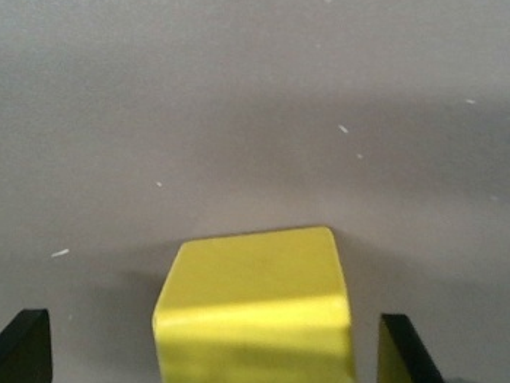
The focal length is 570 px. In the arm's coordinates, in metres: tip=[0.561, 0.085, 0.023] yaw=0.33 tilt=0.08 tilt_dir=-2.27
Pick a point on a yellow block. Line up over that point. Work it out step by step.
Yellow block: at (258, 341)
Where the gripper would land: (220, 328)
Offset right in the image ≈ 0.012 m
Offset up in the image ≈ 0.011 m (measured in the arm's xy plane; from this camera angle, the point appears below the landing spot)
Image right, in the arm's axes = (cos(yaw), sin(yaw)) = (cos(0.33), sin(0.33)) = (0.946, 0.324)
Image up, in the arm's axes = (-sin(yaw), cos(yaw)) = (-0.324, 0.946)
Move = offset right · image right + offset up · image up = 0.012 · (0.946, 0.324) + 0.011 · (-0.324, 0.946) = (0.008, 0.014) m
Goal = tip + move = (0.561, 0.085) + (0.008, 0.014) = (0.569, 0.099) m
Distance to move = √(0.008² + 0.014²) = 0.016 m
Already lined up (within 0.02 m)? 0.016 < 0.02, so yes
